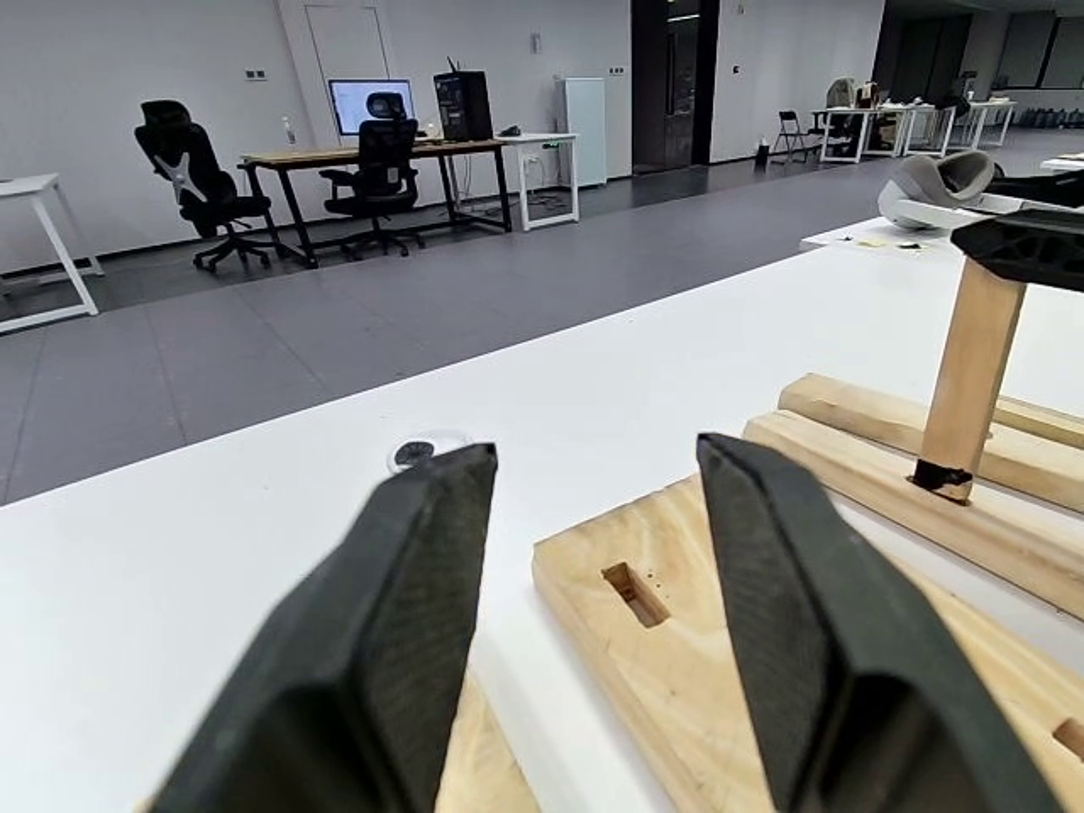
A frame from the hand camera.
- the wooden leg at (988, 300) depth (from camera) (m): 0.229
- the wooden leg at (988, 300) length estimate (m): 0.108
